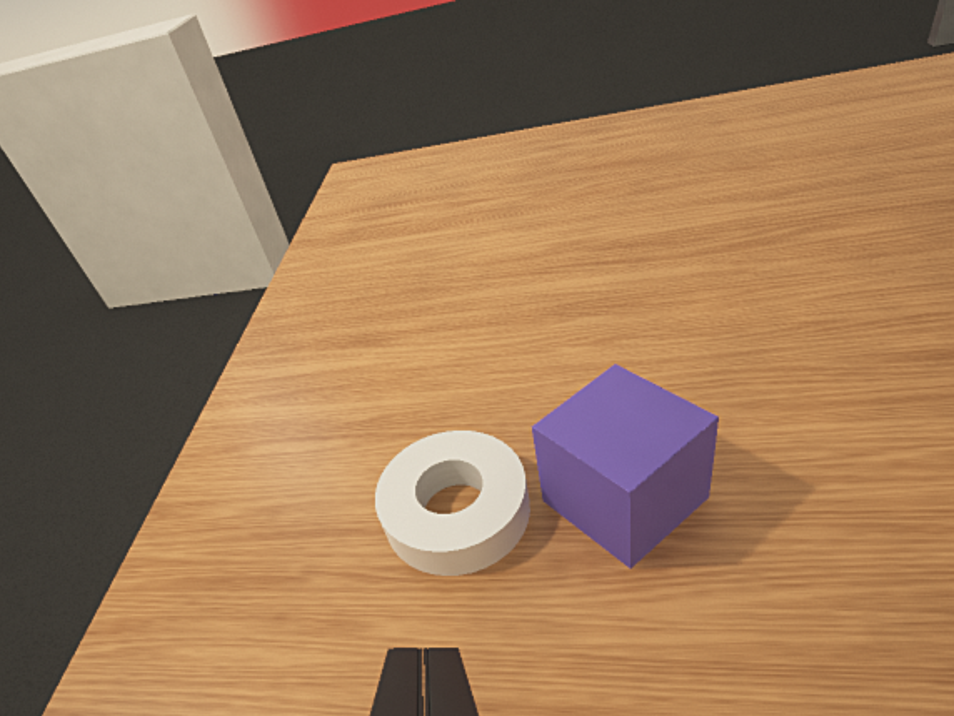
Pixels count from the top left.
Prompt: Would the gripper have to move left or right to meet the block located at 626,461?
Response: Right

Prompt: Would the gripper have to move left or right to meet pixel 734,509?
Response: Right

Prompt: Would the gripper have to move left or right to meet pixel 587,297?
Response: Right

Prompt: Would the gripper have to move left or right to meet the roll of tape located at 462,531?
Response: Right

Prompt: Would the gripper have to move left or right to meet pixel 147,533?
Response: Left

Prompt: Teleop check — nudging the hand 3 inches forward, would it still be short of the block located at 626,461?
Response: Yes

